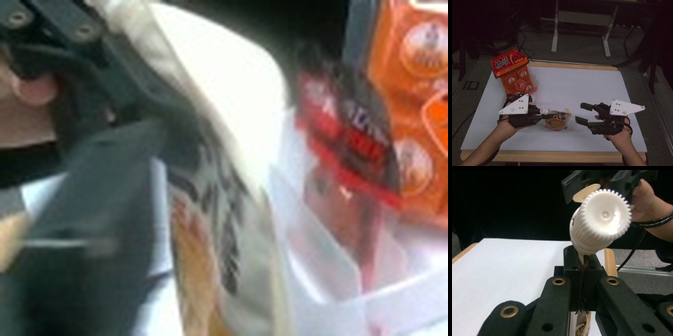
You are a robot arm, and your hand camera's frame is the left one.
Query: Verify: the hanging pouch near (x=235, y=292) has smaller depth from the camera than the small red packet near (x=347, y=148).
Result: yes
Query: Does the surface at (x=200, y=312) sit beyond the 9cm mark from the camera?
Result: yes
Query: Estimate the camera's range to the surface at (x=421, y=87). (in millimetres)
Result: Close to 450mm.
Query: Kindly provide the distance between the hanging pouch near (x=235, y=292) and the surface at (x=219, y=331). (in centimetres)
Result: About 1.8cm apart.
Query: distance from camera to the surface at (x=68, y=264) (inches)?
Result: Somewhere near 3.0in.
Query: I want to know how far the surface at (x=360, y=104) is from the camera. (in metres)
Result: The camera is 0.360m from the surface at (x=360, y=104).
